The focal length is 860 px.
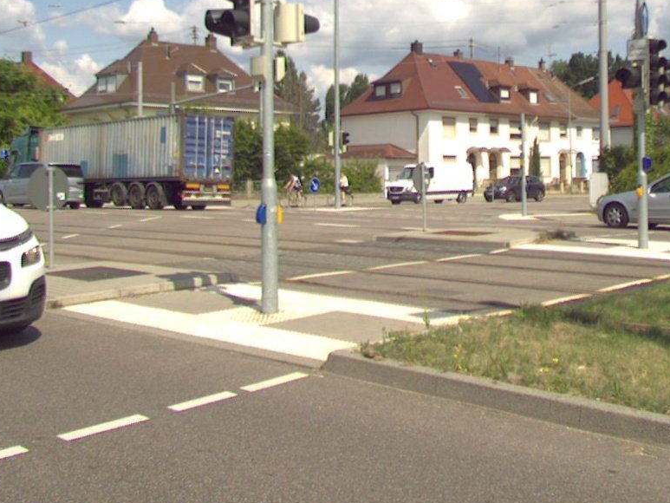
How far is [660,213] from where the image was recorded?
19.7 meters

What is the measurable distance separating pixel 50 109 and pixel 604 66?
49.3 metres

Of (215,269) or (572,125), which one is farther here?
(572,125)

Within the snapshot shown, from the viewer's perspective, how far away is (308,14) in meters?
8.48

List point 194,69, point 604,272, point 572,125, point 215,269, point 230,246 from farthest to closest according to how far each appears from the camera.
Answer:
point 572,125 > point 194,69 > point 230,246 > point 215,269 > point 604,272

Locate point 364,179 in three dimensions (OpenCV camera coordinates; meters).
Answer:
(1.93, -4.59, 56.07)

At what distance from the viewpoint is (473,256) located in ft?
45.9

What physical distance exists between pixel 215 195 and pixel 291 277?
22.5 meters

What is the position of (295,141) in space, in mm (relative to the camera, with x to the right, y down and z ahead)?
(-2434, -6701, 54211)

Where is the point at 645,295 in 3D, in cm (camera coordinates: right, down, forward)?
(338, 46, 938)

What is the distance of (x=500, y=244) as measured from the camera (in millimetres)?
14845

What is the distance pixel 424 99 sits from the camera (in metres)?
62.9

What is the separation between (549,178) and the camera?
72.9 metres

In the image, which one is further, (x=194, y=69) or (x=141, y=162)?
(x=194, y=69)

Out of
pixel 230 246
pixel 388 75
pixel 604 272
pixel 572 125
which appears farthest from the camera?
pixel 572 125

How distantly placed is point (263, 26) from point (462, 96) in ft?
199

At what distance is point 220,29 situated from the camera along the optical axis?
851 centimetres

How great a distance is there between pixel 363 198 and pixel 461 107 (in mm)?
13766

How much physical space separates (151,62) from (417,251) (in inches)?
1953

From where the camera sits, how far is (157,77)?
2361 inches

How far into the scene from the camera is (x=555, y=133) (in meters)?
73.2

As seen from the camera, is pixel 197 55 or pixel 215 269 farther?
pixel 197 55

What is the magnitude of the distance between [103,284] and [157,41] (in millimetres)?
55534
